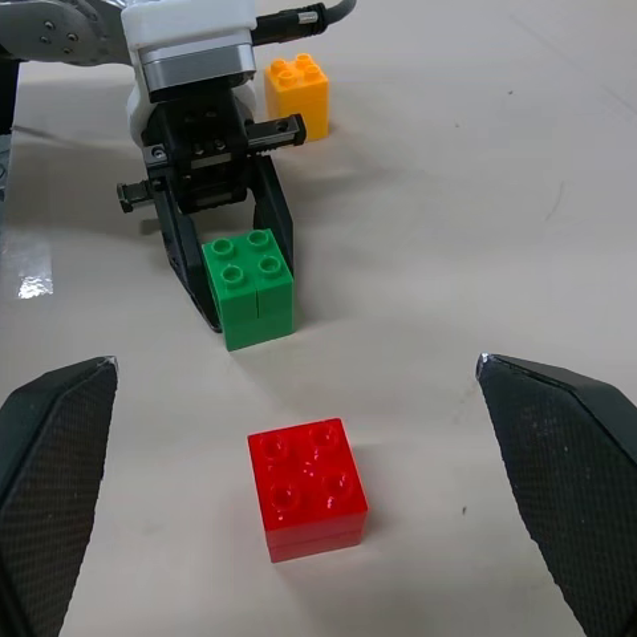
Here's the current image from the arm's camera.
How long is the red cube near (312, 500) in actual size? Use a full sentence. The longest side of the red cube near (312, 500) is approximately 4.2 cm.
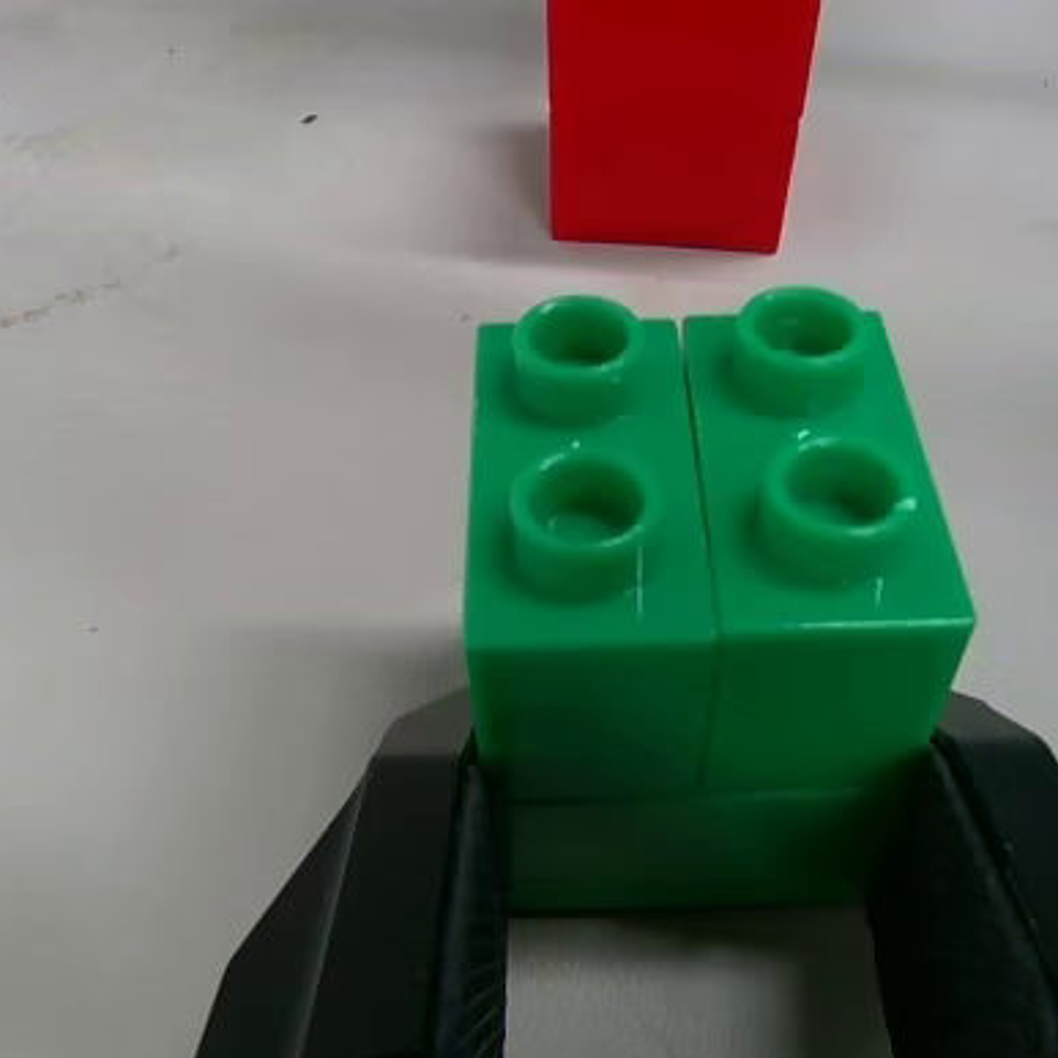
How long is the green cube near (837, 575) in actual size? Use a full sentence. The longest side of the green cube near (837, 575) is approximately 4.0 cm.
